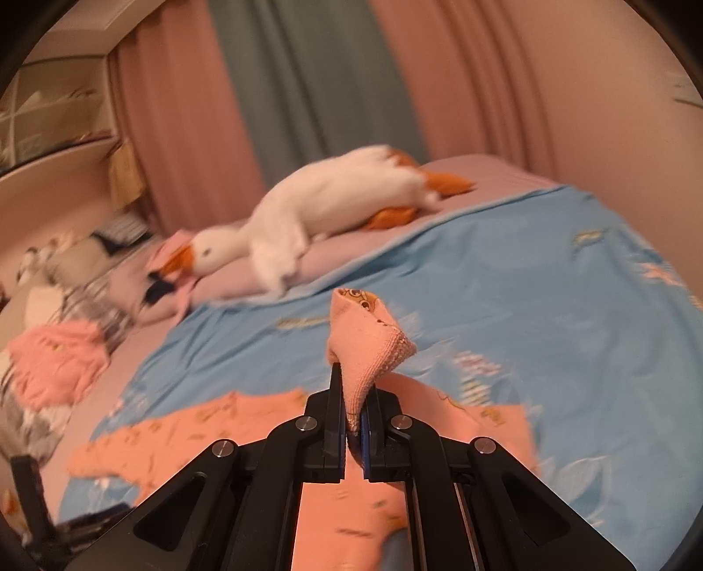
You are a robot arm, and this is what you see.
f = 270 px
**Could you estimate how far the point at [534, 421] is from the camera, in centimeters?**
20.3

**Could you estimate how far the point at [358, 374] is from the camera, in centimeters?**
10.0

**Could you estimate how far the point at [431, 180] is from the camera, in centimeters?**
64.2

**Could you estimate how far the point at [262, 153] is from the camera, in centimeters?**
118.9

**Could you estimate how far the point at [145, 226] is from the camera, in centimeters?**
125.0

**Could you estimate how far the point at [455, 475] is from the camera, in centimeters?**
6.2

